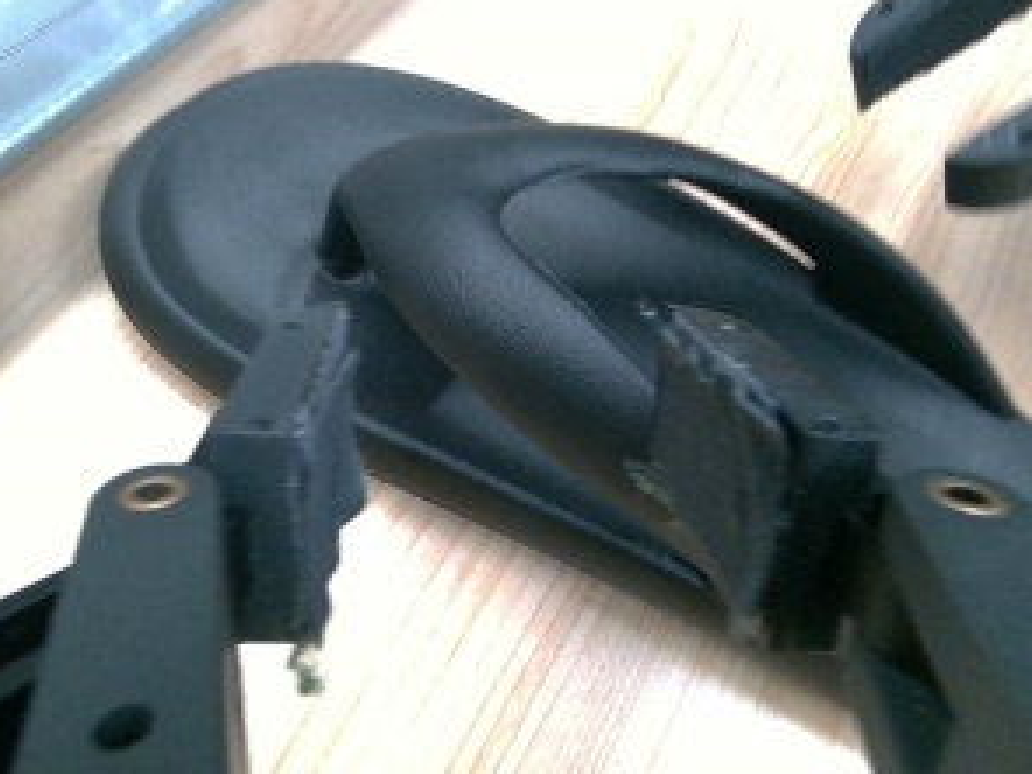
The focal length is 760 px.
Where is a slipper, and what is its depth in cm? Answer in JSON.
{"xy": [383, 218], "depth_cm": 14.5}
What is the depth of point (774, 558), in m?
0.077
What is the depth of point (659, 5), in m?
0.278
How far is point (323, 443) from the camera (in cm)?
8.1
